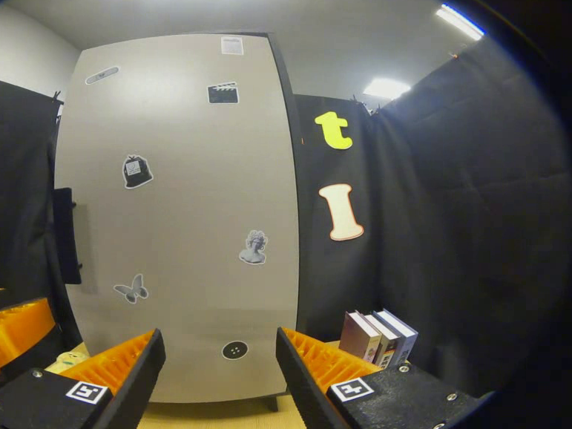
Pixel (377,335) sits 42 cm from the camera.
The distance between the camera and pixel (380,186) comes out to 107 cm.
In this image, the depth of pixel (357,179) is roughly 109 cm.
